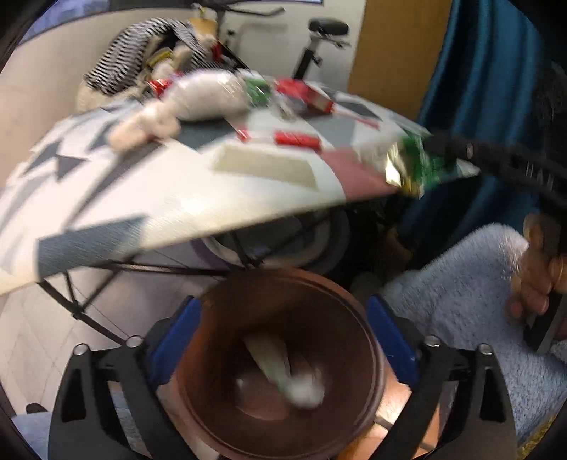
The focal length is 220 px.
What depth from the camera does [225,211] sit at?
5.56 inches

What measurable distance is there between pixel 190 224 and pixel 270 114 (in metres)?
0.23

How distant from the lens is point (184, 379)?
0.616ft

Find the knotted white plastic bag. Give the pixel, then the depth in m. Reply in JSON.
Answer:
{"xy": [284, 372], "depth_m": 0.342}

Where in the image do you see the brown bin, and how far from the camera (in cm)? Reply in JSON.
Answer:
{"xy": [369, 354], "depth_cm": 24.8}

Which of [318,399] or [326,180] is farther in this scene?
[318,399]

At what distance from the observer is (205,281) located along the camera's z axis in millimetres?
631

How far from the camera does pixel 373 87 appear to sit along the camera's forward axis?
599mm

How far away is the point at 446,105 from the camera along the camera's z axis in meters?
0.48

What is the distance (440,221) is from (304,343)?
493 mm

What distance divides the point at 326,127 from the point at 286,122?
2.16 inches

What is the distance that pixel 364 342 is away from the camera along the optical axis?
258mm

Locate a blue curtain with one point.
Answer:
(478, 88)

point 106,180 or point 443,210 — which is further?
point 443,210

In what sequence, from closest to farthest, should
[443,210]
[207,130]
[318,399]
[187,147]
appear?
[187,147], [207,130], [318,399], [443,210]

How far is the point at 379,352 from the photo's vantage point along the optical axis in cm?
22.8

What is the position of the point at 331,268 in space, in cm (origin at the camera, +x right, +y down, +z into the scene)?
(11.2, 7.4, 48.4)

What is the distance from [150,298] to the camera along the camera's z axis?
0.56 m

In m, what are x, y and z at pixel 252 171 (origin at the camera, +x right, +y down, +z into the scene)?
(-0.024, -0.051, 0.169)

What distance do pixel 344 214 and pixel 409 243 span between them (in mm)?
389
